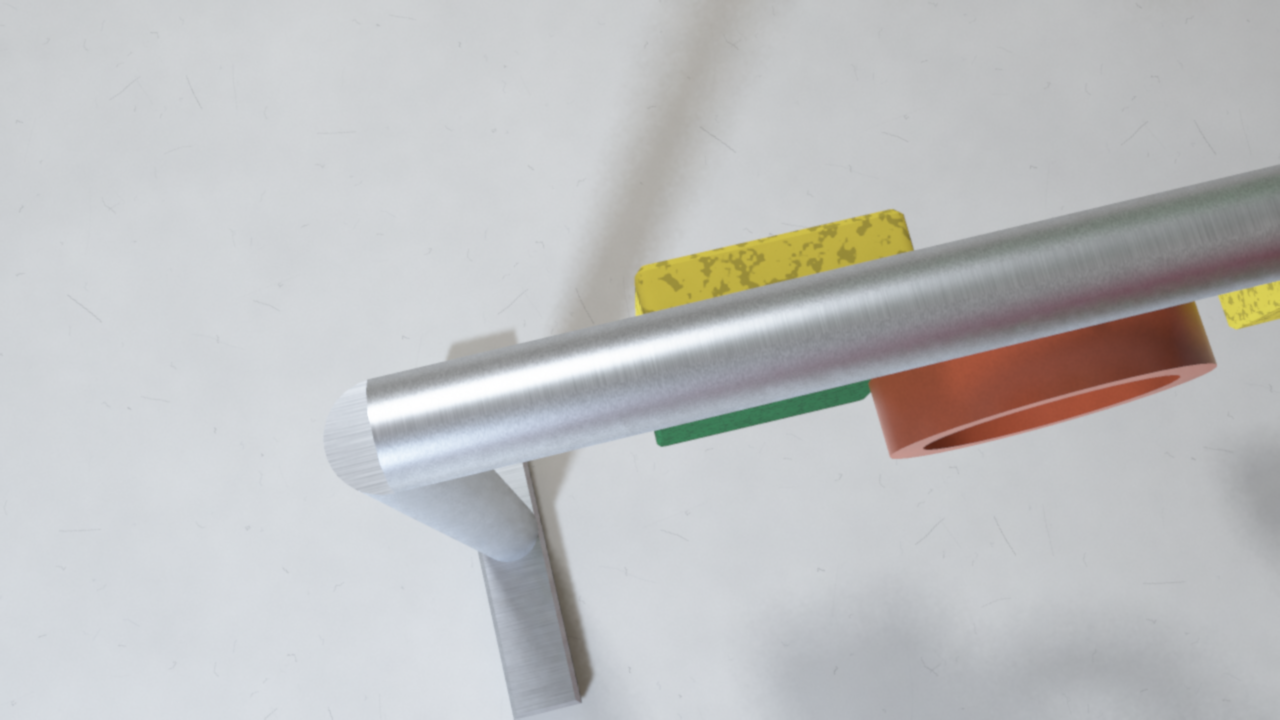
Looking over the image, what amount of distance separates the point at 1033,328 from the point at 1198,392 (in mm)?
349

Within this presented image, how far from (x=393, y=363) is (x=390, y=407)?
0.325 m

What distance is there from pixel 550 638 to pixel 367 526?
3.89 inches

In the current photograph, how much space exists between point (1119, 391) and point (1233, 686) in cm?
24.1

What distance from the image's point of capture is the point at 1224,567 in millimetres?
589

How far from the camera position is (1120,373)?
34.3cm

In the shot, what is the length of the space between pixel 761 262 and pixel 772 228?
297mm

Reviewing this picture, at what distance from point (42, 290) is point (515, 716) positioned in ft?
0.980

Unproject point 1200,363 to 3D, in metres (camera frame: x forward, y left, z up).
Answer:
(0.355, -0.152, -0.001)

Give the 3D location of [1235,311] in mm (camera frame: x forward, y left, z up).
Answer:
(480, -218, 18)

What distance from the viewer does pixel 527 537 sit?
21.32 inches

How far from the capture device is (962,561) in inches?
23.23

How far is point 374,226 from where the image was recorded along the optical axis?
0.623 meters

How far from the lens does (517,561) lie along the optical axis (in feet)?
1.898

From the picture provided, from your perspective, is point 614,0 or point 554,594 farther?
point 614,0

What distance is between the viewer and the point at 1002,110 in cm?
63.4

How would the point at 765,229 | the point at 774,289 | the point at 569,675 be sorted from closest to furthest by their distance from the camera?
the point at 774,289 → the point at 569,675 → the point at 765,229

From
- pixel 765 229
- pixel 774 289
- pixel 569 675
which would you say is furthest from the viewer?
pixel 765 229

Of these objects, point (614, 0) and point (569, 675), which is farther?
point (614, 0)

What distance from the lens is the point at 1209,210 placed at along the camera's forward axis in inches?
11.78

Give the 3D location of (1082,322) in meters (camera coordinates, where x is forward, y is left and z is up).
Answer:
(0.304, -0.103, 0.009)

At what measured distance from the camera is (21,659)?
582mm

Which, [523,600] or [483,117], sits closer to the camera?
[523,600]
